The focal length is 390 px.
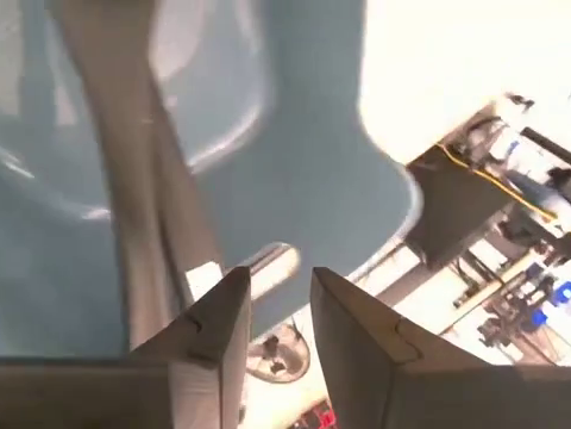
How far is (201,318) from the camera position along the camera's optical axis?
0.230 feet

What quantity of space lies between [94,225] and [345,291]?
19.3cm

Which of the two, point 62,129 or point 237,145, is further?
point 237,145

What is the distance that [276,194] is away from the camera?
0.753 feet

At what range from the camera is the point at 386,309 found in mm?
81

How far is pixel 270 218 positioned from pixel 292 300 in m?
0.05

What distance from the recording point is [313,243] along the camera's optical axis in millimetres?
213

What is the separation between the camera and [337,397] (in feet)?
0.28

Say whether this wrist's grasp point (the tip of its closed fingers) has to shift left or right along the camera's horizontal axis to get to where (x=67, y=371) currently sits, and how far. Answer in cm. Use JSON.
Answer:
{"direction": "left", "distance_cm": 1.9}

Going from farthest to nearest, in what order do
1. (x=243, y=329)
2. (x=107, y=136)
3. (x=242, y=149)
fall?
(x=242, y=149)
(x=107, y=136)
(x=243, y=329)

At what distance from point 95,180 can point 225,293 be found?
17.3 cm

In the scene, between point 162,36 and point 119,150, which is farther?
point 162,36

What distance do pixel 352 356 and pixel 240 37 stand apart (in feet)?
0.63

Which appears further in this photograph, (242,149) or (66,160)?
(242,149)

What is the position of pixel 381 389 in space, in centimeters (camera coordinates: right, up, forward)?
(1.6, -2.9, 6.5)

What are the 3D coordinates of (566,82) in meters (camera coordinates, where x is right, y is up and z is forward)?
(1.617, 0.760, 2.365)

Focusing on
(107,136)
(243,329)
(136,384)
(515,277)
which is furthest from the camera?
(515,277)

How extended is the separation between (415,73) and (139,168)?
0.21 metres

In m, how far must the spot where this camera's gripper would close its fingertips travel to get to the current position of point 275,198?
0.12

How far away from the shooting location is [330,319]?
0.291ft

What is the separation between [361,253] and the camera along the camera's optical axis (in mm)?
206

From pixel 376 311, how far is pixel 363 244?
0.13 meters

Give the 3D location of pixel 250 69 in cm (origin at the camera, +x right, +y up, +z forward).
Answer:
(-2.2, 8.8, 23.3)

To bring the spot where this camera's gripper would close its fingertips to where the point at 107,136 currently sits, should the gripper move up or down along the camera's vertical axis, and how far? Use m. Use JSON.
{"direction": "up", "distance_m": 0.046}

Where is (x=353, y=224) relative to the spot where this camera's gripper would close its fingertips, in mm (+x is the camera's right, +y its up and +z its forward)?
(36, 14, 99)

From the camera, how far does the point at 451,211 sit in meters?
1.80

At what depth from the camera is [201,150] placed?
9.84 inches
